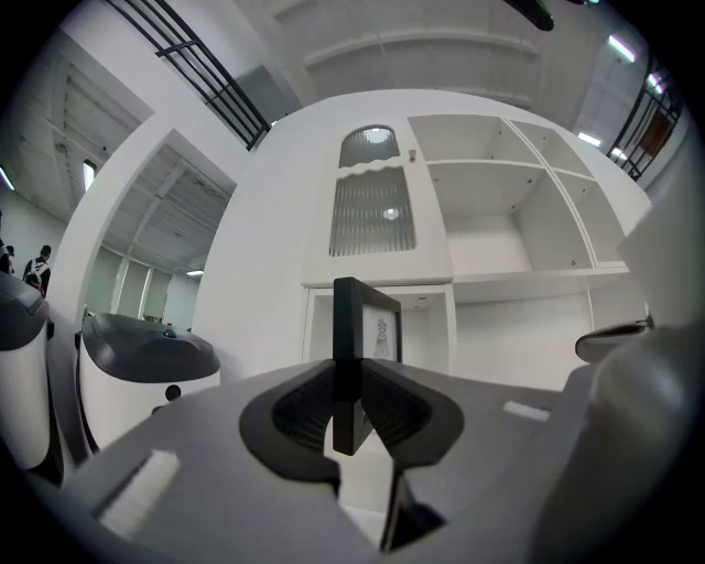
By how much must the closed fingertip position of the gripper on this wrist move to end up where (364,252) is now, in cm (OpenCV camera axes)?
(1.9, -10.6, 21.0)

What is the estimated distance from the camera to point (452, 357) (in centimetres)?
22.9

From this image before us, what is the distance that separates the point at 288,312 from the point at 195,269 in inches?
149.40

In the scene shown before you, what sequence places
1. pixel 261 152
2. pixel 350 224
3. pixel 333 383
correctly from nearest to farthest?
pixel 333 383, pixel 350 224, pixel 261 152

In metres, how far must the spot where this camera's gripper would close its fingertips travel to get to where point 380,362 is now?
0.019

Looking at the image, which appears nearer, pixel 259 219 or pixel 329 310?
pixel 329 310

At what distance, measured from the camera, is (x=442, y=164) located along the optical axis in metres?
0.345

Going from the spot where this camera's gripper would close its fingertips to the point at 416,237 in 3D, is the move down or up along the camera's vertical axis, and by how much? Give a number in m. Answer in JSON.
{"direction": "up", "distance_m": 0.132}

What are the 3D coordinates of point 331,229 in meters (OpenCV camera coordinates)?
(-0.043, -0.113, 0.363)

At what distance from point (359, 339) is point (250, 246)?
0.969 metres

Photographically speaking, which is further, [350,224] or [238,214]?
[238,214]

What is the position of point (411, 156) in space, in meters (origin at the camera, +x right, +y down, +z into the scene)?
(0.154, -0.309, 0.348)

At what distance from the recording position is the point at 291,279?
673 millimetres

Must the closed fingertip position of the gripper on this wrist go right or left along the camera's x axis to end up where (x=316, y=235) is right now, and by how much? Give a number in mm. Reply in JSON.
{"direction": "left", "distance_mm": 85}

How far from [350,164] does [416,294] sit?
0.397 metres

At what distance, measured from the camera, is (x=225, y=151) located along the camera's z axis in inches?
43.78

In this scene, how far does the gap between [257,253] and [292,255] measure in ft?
0.844

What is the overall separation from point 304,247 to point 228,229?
81.1 cm

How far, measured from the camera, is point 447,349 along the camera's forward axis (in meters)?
0.239

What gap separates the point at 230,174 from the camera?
1216 millimetres

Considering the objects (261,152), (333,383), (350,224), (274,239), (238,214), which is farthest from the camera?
(261,152)

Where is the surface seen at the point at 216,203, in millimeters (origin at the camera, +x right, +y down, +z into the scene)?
(-1773, -1015, 1736)

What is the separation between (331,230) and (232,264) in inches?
32.71

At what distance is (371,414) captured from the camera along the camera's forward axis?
0.085 meters

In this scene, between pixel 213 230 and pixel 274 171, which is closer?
pixel 274 171

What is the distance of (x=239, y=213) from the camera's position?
1052mm

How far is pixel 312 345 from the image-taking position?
0.320 m
